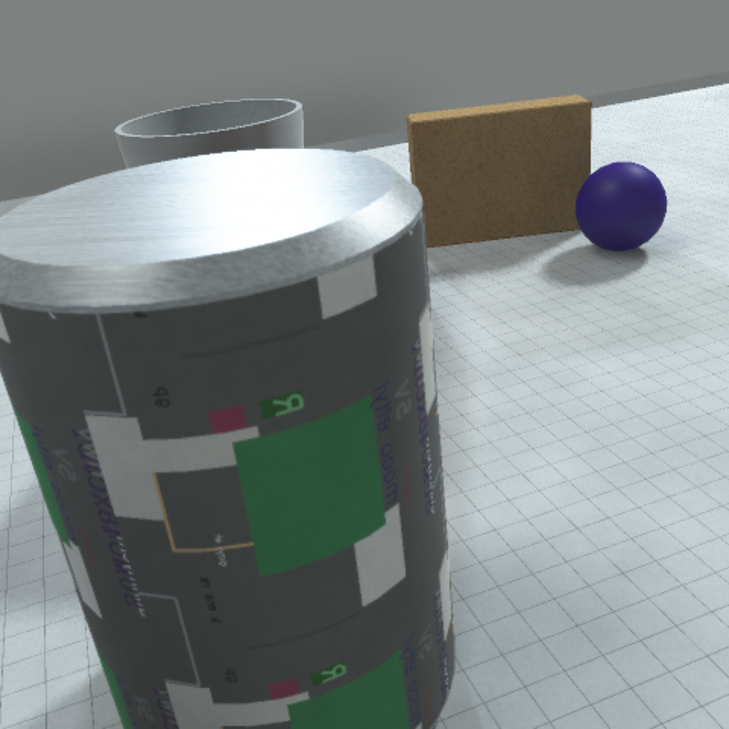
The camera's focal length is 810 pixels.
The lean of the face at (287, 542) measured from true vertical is 0 degrees.
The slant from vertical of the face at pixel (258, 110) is 3 degrees.
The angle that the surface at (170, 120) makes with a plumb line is 4 degrees.
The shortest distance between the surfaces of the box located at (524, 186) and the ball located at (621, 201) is 1.4 cm.
